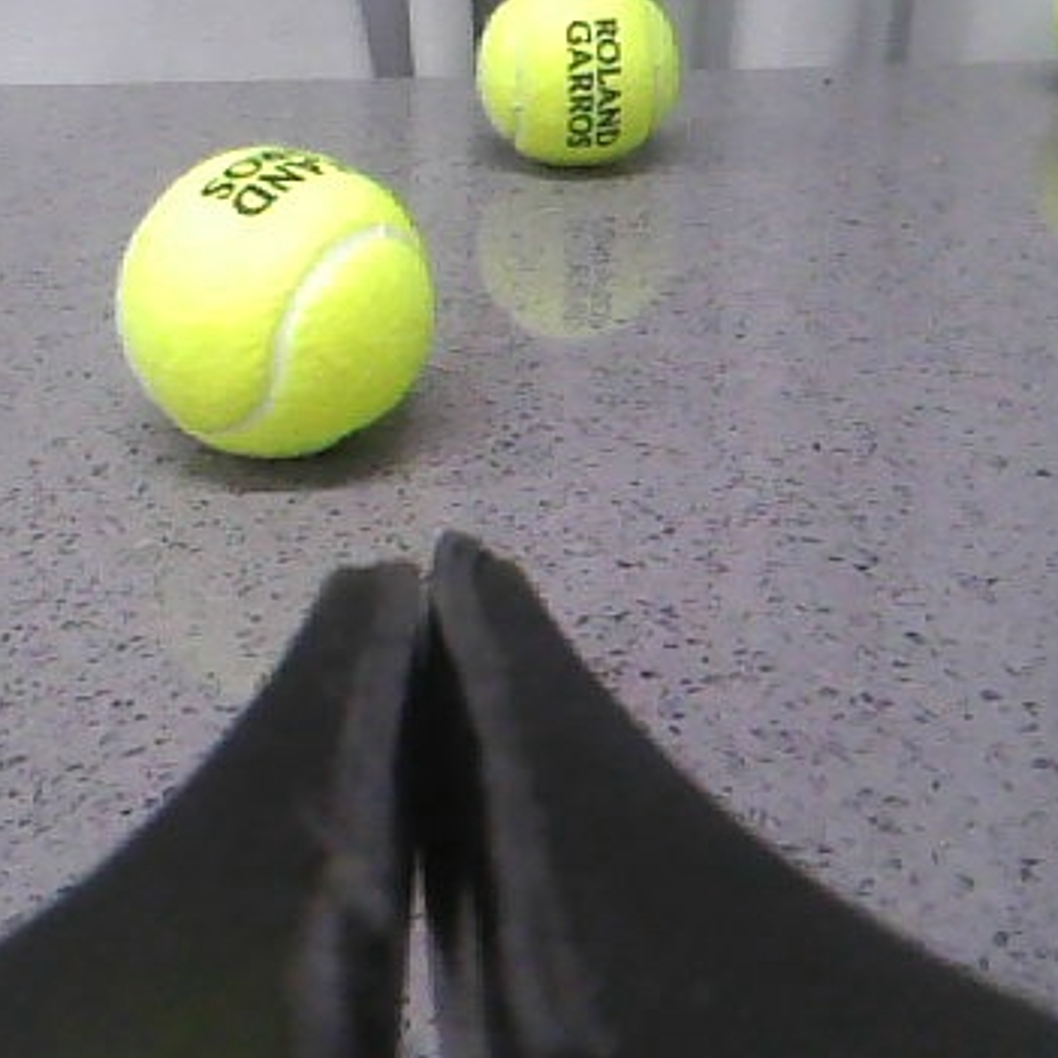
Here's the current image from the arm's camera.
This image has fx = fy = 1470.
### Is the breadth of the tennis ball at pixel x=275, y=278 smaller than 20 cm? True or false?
true

